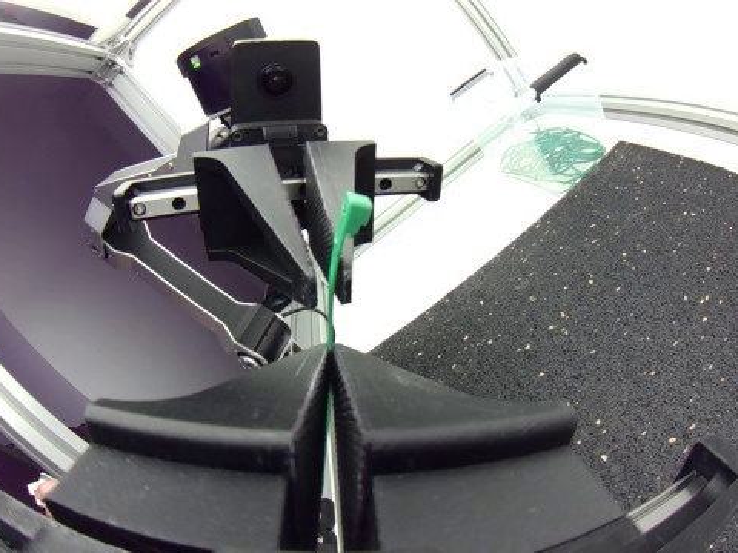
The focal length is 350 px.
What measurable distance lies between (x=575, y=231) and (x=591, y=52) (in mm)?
398

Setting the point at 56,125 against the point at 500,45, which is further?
the point at 56,125

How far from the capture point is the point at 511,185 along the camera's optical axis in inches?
23.26

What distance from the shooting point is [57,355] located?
969mm

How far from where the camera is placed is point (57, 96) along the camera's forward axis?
157.5cm

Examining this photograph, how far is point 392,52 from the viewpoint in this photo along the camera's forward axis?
0.668 metres

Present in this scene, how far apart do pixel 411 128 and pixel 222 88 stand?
0.641m

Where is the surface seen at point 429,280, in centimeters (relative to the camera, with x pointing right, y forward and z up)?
(9.8, 56.0, -0.7)

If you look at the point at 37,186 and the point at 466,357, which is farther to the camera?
the point at 37,186

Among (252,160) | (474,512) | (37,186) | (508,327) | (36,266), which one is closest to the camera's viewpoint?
(474,512)

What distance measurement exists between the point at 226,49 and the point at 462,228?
509 mm

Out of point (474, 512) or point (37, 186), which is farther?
point (37, 186)

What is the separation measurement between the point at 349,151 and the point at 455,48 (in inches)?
29.91

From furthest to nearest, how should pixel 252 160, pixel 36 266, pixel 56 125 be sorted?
pixel 56 125 > pixel 36 266 > pixel 252 160

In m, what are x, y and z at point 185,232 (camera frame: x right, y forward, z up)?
(-1.438, 2.465, 0.337)

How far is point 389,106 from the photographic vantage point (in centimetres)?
72.3

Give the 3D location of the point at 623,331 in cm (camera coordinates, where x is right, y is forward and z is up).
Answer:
(23.8, 26.0, -5.3)

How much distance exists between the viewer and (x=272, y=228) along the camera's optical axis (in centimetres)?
9.7

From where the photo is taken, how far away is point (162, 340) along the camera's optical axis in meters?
1.599

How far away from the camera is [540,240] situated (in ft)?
1.398

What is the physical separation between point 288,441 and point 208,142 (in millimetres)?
213

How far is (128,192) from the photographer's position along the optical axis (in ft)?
0.425

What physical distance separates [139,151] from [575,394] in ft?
9.943
